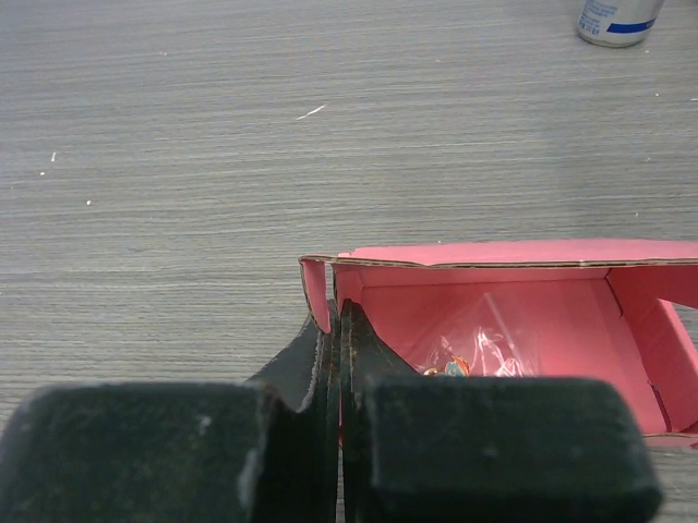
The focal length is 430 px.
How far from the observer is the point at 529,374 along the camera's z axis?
0.572ft

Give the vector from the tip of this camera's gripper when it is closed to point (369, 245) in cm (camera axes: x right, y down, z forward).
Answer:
(1.3, -2.8, 7.8)

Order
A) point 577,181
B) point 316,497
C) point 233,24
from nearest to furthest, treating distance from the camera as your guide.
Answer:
point 316,497 < point 577,181 < point 233,24

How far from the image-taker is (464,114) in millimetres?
289

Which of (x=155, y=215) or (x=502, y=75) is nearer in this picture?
(x=155, y=215)

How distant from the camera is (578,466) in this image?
0.030m

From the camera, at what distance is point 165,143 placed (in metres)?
0.300

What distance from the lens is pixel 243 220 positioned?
24.7 centimetres

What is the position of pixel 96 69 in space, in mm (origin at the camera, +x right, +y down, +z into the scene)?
(-225, -173, 375)

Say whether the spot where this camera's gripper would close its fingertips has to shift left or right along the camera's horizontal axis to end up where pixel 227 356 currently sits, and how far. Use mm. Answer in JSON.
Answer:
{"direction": "left", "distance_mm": 53}

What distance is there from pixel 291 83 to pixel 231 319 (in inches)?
8.25

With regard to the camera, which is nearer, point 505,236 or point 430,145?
point 505,236

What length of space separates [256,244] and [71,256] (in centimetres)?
10.8

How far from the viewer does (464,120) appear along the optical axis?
285 millimetres

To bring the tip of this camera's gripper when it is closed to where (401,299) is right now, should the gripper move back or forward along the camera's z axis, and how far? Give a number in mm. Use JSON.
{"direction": "forward", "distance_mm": 51}

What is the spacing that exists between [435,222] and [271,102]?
166 mm

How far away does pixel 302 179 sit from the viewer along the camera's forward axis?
26.3 cm

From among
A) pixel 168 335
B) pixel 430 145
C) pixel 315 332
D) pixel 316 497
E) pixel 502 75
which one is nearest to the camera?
pixel 316 497

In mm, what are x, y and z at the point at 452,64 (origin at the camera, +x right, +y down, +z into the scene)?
(79, -153, 328)

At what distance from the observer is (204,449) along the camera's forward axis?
0.031 metres

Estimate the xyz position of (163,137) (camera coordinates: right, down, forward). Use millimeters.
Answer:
(-133, -90, 304)

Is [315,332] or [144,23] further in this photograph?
[144,23]

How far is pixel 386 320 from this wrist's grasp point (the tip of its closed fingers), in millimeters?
50

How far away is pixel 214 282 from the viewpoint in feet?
0.726

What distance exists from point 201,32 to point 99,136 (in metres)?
0.161

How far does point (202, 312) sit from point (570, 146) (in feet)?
0.769

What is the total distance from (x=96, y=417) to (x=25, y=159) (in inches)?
13.95
